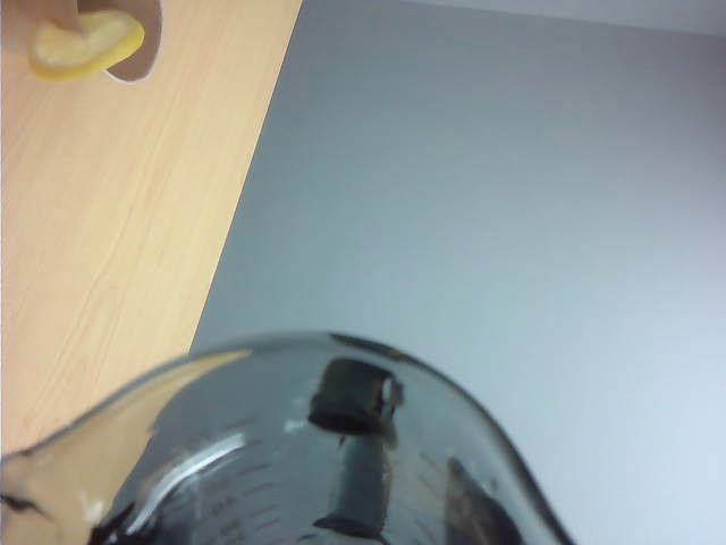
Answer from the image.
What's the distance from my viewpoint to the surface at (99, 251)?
around 43.2 cm
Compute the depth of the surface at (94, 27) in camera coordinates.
around 24.4 cm
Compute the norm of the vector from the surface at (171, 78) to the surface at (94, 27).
around 26.5 cm
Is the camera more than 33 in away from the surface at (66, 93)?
nope
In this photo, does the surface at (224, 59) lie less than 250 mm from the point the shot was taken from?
nope
